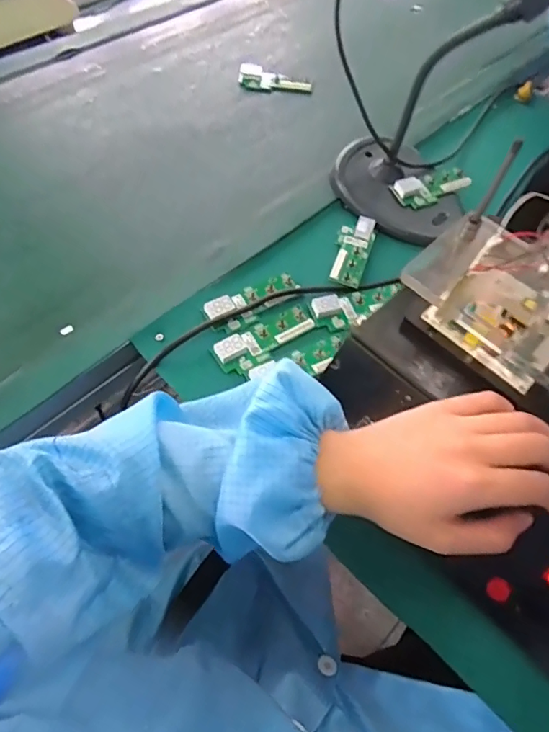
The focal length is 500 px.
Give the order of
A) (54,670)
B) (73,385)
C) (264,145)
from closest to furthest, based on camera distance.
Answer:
(54,670) → (73,385) → (264,145)

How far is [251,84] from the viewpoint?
0.679 m

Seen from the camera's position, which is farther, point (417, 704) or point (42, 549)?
point (417, 704)

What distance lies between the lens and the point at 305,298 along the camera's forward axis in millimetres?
486

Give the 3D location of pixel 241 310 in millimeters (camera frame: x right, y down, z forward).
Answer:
(-31, -52, 471)

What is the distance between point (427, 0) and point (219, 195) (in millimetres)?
673

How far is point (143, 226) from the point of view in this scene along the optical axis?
51.4 centimetres

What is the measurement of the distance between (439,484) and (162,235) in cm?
37.1

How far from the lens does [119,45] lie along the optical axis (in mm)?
714

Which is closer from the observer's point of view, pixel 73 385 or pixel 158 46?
pixel 73 385

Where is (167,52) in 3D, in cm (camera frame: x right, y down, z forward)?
(-15.5, -45.4, 71.8)

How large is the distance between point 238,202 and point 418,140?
0.261 meters

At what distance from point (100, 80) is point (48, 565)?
0.650 metres

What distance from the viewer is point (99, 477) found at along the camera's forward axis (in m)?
0.298

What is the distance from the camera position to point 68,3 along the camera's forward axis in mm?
788

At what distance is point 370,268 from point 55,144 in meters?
0.376

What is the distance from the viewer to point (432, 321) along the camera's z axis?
14.57 inches

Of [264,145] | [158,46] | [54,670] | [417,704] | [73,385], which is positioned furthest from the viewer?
[158,46]

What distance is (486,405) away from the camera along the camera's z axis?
304mm

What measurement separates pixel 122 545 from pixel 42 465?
0.072 m

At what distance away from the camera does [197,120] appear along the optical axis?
635 millimetres

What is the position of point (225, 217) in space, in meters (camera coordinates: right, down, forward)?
(-0.052, -0.158, 0.529)

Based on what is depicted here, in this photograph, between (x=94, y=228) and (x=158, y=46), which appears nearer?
(x=94, y=228)
